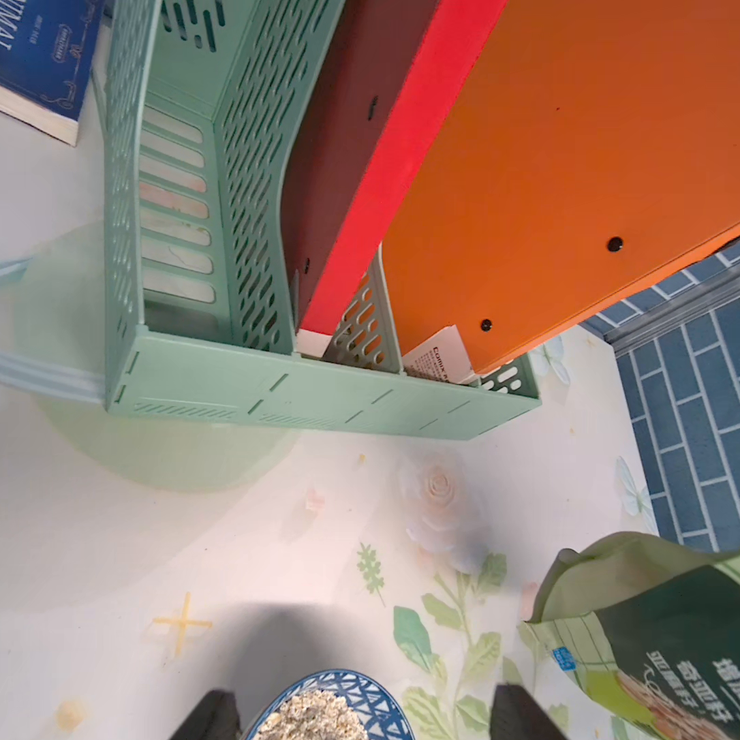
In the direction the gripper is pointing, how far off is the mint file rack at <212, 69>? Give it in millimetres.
371 mm

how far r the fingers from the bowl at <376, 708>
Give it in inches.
8.0 in

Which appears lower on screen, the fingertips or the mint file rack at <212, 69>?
the fingertips

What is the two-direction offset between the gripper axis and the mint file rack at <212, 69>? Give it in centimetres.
11.7 cm left and 16.4 cm up

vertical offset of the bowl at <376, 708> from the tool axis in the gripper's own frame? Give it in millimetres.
169 mm down

